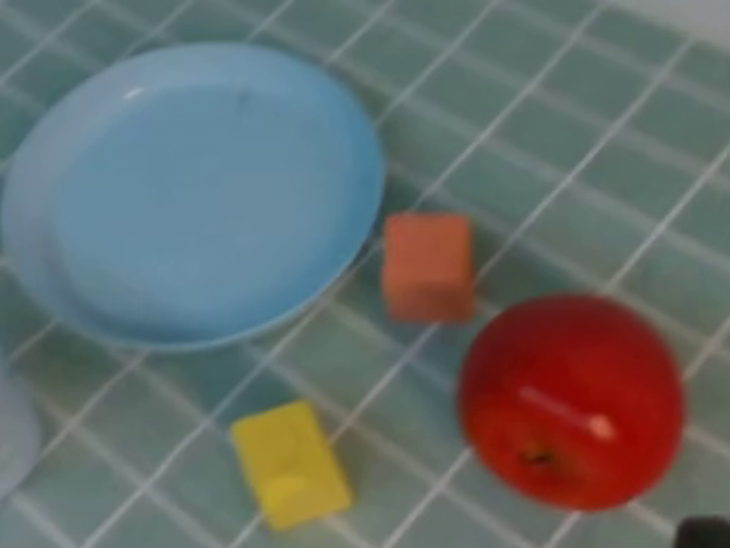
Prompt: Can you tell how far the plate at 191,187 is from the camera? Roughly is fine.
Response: Its depth is about 0.56 m.

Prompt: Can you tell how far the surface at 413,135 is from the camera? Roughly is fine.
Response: Its depth is about 0.57 m.

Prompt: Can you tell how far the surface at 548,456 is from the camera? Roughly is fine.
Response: Its depth is about 0.42 m.

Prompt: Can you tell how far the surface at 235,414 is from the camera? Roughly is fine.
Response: Its depth is about 0.49 m.

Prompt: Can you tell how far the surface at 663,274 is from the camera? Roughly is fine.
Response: Its depth is about 0.52 m.

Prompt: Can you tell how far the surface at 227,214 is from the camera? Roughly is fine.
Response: Its depth is about 0.55 m.

